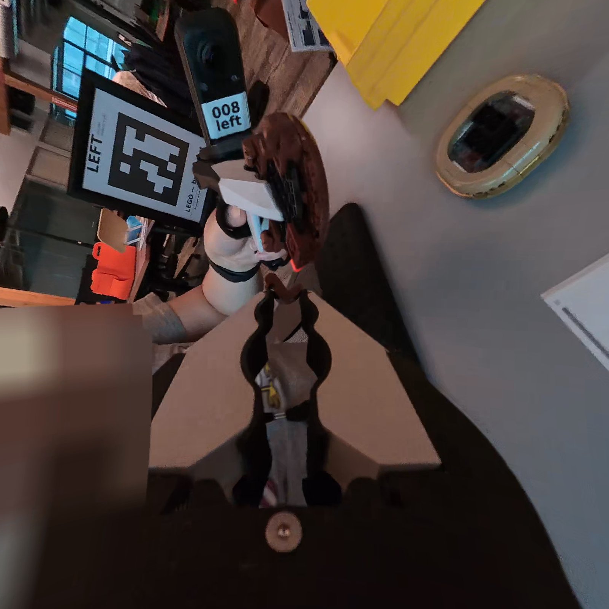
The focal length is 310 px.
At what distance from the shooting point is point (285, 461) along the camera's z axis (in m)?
0.38

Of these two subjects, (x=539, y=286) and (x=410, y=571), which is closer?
(x=410, y=571)

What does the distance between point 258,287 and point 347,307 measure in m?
0.14

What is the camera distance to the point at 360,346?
0.323 ft

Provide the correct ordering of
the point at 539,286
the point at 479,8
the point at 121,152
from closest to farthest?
the point at 539,286 → the point at 479,8 → the point at 121,152

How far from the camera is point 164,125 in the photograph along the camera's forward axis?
0.70 m

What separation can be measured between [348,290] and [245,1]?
4.89 metres

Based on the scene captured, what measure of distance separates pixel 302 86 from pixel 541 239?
7.941 feet

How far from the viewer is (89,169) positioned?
65.1cm

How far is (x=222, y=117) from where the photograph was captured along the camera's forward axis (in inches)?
10.60

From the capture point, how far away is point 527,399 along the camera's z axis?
0.816 feet

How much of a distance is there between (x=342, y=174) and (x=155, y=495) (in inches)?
20.07

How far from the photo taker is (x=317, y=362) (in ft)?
0.33

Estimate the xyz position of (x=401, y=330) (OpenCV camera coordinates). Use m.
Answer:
(0.106, 0.030, 0.342)

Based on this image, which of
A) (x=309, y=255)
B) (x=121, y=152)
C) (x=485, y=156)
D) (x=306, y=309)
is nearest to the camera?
(x=306, y=309)

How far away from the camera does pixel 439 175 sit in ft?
1.08

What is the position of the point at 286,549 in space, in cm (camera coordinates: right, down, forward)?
(-0.3, 4.0, 4.8)

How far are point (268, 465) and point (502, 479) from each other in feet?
1.20

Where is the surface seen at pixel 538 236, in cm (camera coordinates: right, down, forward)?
(19.2, -5.5, 26.7)

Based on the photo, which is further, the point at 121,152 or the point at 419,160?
the point at 121,152

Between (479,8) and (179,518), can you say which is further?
(479,8)

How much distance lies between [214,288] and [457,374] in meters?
0.33

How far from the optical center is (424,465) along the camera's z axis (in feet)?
0.21
